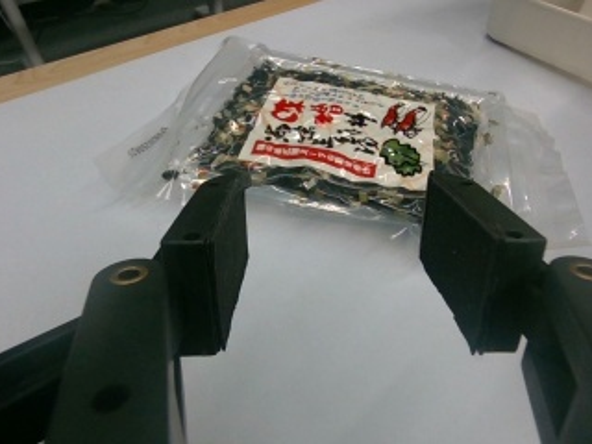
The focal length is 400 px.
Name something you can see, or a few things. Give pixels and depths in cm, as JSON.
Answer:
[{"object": "packet", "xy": [335, 139], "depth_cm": 25.9}]

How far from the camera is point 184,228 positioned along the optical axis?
0.082 meters

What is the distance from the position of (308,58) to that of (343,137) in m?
0.110

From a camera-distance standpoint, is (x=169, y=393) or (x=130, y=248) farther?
(x=130, y=248)

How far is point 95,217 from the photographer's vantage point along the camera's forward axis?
23.5 cm

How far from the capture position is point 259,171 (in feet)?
0.795

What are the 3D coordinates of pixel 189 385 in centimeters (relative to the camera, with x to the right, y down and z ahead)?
(-4.6, 7.1, 17.6)

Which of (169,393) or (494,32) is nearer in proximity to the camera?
(169,393)

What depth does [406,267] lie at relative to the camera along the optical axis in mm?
219

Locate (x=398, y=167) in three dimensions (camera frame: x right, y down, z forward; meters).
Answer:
(0.063, -0.034, 0.245)

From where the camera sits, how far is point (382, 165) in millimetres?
245

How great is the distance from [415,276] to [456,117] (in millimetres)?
138

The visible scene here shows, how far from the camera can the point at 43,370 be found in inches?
2.72

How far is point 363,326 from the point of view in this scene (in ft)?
0.642

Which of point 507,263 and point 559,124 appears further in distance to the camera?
point 559,124

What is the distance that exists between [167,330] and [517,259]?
0.065 m

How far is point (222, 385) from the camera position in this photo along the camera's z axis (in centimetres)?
17.6

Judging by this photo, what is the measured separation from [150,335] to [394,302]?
162 mm
